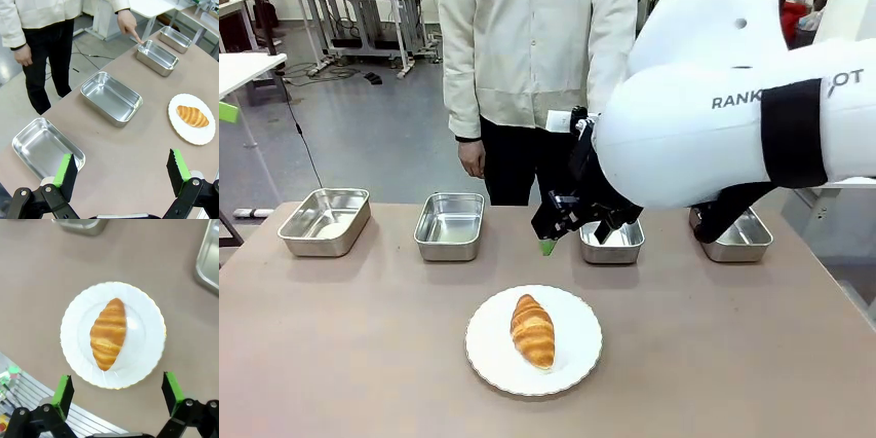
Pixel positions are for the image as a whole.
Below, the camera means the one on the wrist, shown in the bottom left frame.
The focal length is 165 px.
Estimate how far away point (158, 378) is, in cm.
33.7
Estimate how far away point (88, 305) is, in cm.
34.4
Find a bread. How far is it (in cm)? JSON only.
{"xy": [108, 333], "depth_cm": 30.6}
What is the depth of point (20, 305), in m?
0.394
